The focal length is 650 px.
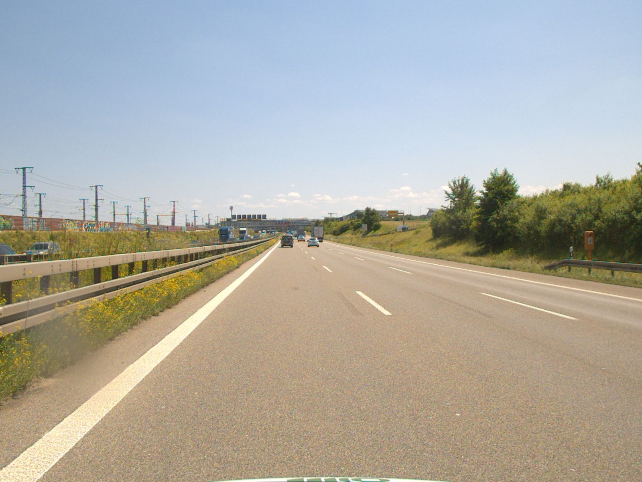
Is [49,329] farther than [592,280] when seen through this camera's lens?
No

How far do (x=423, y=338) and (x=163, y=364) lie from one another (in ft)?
13.8

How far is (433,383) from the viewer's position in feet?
22.8

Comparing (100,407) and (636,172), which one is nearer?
(100,407)

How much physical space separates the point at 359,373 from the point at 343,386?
71 centimetres

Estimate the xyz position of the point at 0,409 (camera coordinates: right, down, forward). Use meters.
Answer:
(-2.85, 1.42, 5.69)

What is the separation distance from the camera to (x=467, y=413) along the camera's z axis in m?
5.86

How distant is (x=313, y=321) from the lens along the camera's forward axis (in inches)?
471

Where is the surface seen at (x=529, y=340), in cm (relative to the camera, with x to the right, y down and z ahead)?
(323, 146, 1014)

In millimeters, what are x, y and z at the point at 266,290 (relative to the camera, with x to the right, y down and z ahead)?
(-1582, 1362, 18673)

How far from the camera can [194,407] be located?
588 cm

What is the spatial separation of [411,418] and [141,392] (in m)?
2.64

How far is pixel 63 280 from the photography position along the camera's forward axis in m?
11.4

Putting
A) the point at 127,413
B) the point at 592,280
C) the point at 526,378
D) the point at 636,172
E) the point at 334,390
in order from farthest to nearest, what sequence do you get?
the point at 636,172 → the point at 592,280 → the point at 526,378 → the point at 334,390 → the point at 127,413

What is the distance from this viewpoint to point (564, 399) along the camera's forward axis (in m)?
6.35

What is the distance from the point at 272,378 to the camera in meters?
7.02

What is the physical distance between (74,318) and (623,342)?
26.3 feet

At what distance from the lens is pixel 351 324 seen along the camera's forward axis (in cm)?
1164

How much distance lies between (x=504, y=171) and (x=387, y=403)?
6160cm

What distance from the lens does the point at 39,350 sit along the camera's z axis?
7.25 metres

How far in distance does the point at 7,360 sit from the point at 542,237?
50.8 meters

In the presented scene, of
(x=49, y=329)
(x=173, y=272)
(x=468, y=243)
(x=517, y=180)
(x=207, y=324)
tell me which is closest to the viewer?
(x=49, y=329)

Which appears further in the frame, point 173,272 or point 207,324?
point 173,272
